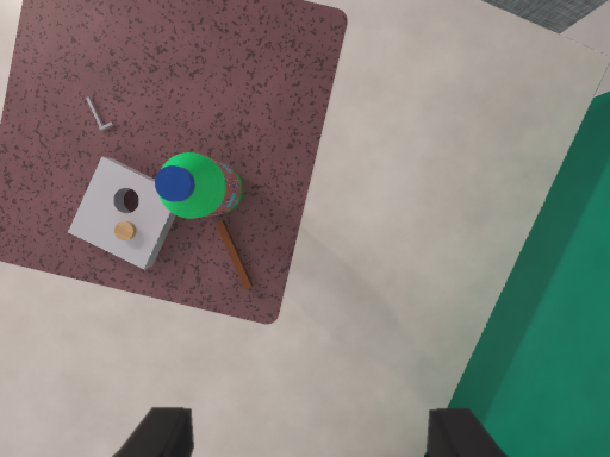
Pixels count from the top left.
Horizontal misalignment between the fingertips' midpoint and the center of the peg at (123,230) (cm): 22
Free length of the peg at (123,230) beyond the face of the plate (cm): 1
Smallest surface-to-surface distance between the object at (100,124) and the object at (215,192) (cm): 11
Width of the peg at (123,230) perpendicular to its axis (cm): 2
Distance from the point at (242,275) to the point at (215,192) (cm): 14
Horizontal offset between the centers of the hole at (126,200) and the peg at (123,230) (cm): 3
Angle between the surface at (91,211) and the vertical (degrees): 90
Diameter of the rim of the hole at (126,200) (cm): 3
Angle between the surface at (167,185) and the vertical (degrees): 90
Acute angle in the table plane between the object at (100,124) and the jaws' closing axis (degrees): 66
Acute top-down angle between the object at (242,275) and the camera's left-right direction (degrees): 67
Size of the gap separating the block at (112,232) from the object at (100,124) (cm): 3
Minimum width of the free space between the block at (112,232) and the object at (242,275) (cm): 5
